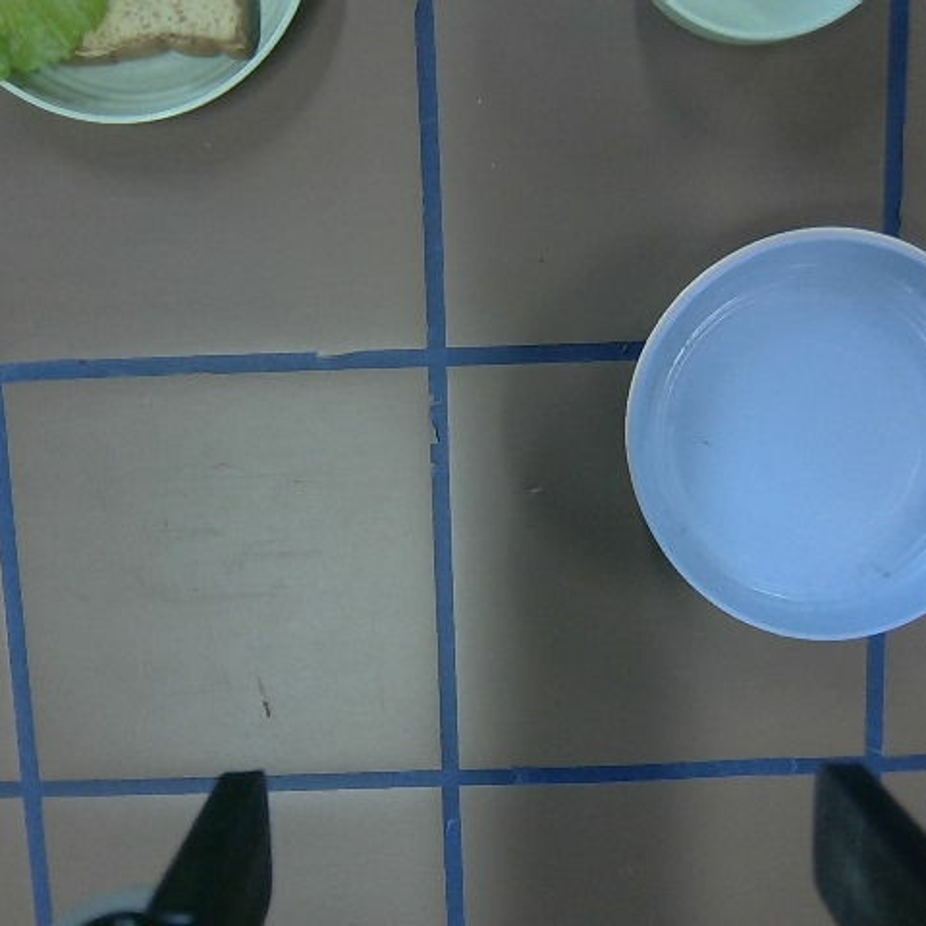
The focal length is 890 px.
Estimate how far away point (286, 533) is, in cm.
48.8
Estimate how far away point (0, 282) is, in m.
0.469
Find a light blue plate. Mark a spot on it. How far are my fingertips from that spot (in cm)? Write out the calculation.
Where the fingertips would meet: at (535, 787), depth ≈ 16.0 cm
Light blue plate: at (828, 435), depth ≈ 47.2 cm
Ahead = object depth - fingertip depth = 47.2 - 16.0 = 31.2 cm
Right of the fingertips ≈ 17.9 cm
Down from the fingertips ≈ -7.4 cm
Distance = sqrt(ahead^2 + right^2 + down^2) = sqrt(31.2^2 + 17.9^2 + (-7.4)^2) = 36.7 cm
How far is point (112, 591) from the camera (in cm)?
49.2
